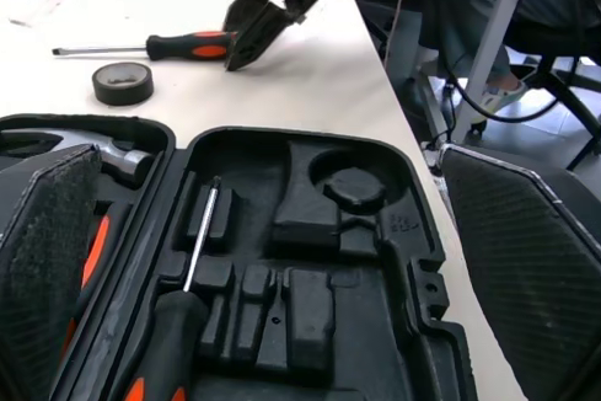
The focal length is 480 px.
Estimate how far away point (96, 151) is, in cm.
9.7
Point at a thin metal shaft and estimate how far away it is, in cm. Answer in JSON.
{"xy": [216, 181], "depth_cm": 28.6}
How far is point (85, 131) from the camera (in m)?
0.32
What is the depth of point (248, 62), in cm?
44.1
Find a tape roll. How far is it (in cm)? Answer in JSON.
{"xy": [121, 83], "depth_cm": 39.2}
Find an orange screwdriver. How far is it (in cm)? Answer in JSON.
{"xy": [203, 46], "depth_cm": 44.8}
